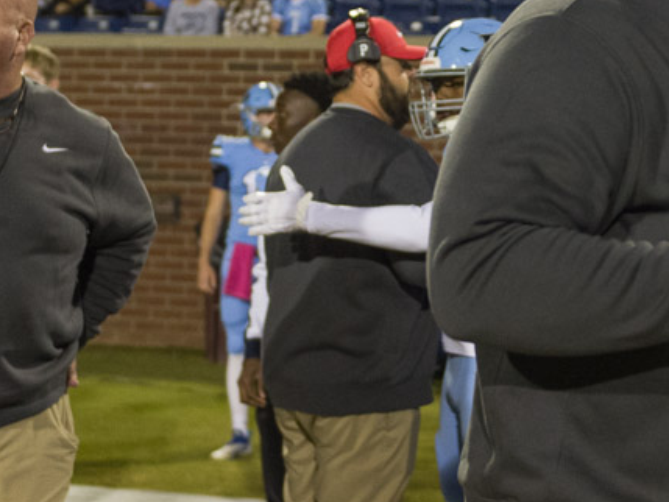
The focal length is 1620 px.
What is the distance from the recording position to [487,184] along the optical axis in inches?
86.3

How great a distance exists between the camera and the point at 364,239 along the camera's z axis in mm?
4613

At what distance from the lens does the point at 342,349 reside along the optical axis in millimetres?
4844

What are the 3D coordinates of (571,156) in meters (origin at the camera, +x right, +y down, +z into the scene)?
(0.32, -0.13, 2.18)

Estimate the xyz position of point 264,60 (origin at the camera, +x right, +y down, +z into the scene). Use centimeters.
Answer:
(-56, -152, 1286)

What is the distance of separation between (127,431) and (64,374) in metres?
5.78

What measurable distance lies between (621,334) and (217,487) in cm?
640

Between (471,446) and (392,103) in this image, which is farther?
(392,103)

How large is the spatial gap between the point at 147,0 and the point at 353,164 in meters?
9.87

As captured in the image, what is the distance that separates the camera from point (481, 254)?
219cm

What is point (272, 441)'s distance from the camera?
5771 mm

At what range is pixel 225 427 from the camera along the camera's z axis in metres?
10.0

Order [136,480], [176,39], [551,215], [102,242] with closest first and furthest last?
[551,215] < [102,242] < [136,480] < [176,39]

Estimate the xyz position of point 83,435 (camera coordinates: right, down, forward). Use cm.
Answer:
(-148, 109, 979)

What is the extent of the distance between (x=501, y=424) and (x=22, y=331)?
1.89 m

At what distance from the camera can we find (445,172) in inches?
89.7

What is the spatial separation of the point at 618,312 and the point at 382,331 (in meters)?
2.76

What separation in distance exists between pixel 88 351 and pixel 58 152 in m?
9.27

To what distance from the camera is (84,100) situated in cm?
1343

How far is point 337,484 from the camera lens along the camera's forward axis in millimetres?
4866

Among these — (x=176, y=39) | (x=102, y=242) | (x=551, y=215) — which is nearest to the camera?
(x=551, y=215)

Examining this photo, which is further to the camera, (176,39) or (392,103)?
(176,39)

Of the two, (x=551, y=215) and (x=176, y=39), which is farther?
(x=176, y=39)
